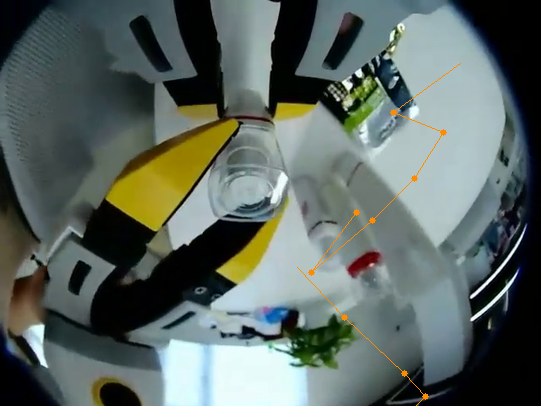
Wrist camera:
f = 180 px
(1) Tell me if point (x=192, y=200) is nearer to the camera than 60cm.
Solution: yep
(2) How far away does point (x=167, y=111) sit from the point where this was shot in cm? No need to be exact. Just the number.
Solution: 16
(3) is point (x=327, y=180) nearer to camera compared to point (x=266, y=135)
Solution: nope
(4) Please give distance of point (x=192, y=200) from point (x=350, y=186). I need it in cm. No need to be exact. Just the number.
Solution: 21
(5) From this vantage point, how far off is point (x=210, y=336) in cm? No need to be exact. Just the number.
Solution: 153
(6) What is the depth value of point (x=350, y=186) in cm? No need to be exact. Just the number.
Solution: 19
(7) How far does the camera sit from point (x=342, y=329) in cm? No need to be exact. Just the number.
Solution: 58
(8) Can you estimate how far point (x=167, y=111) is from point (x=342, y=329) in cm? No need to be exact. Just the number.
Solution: 95
